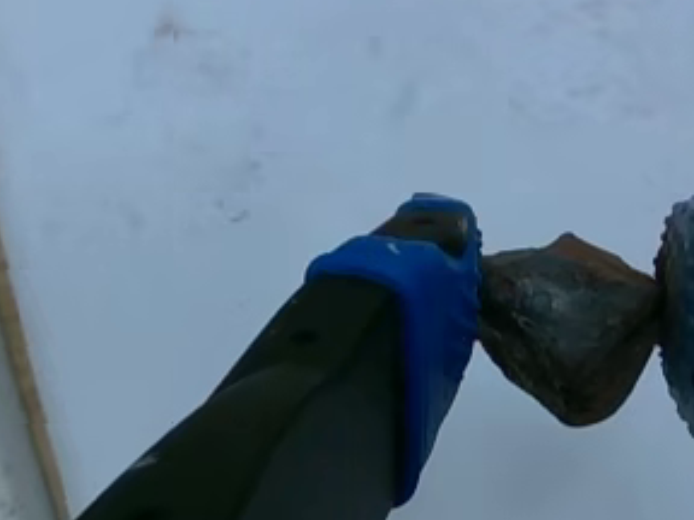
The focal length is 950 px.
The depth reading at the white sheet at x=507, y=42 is 7.1 in.
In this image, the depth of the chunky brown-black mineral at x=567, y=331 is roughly 5.2 in.
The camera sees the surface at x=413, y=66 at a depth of 7.2 in.
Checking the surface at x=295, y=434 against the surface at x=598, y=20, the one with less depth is the surface at x=295, y=434.
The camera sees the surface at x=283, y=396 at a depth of 3.6 in.
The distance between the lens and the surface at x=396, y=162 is 7.3 in.
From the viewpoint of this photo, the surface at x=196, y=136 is 7.5 in away.
